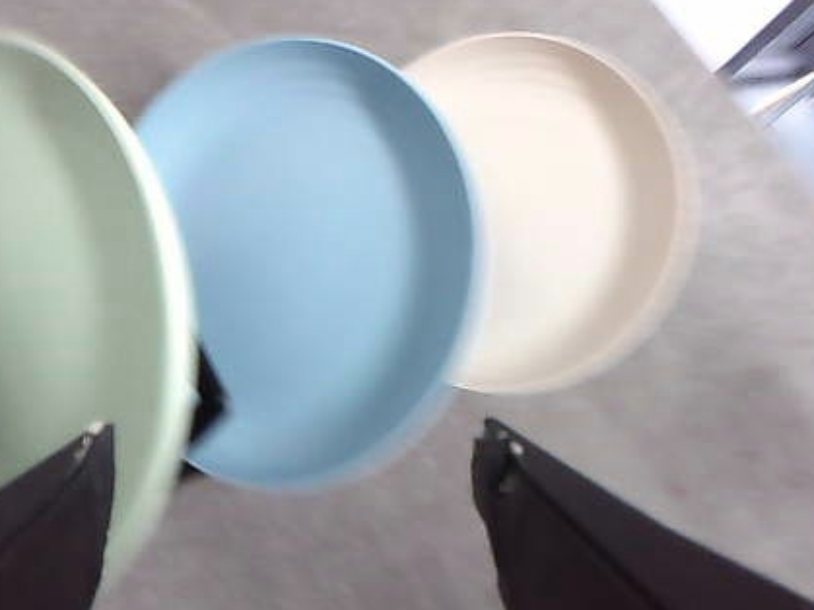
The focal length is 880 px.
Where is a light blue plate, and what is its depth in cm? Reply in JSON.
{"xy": [309, 169], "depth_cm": 41.2}
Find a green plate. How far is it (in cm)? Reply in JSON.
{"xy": [6, 228], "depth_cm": 33.7}
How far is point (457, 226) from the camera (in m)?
0.356
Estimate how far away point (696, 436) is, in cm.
61.4
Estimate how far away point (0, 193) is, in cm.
33.9
